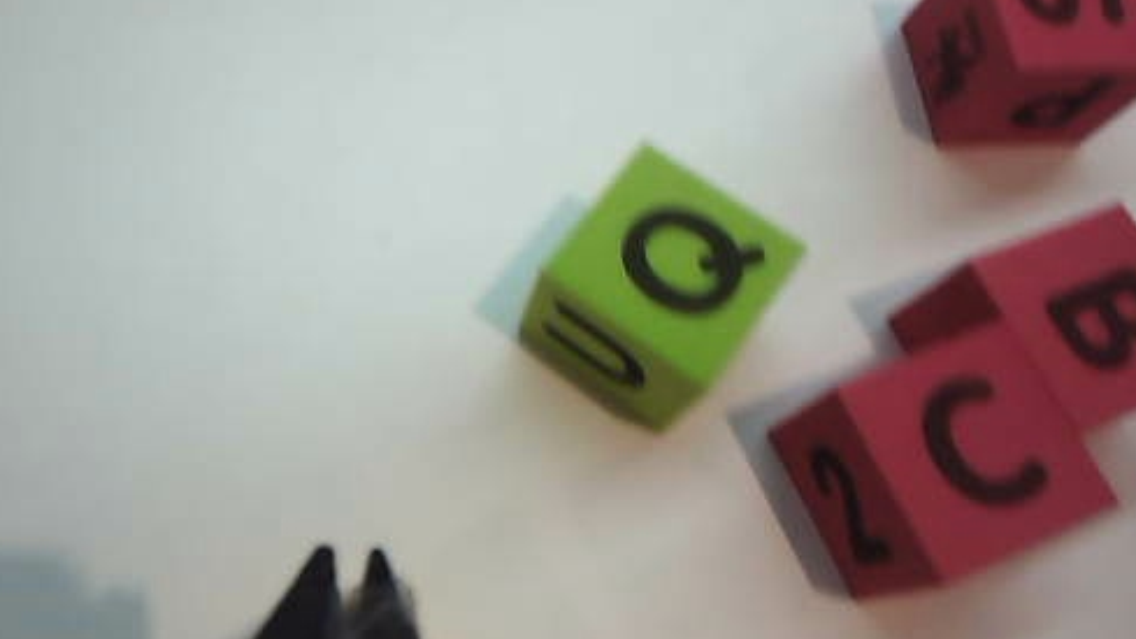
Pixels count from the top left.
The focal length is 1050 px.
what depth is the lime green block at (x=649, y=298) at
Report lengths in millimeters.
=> 266
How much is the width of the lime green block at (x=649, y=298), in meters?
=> 0.050
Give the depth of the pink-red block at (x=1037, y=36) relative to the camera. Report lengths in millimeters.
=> 310
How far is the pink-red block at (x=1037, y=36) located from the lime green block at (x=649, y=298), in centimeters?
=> 14.8
